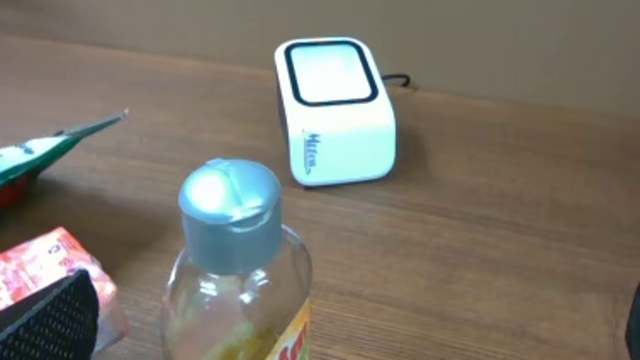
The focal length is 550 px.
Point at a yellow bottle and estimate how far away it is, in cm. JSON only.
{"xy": [235, 315], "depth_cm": 17.4}
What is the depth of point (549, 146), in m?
0.536
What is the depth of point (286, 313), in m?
0.184
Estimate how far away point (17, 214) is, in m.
0.408
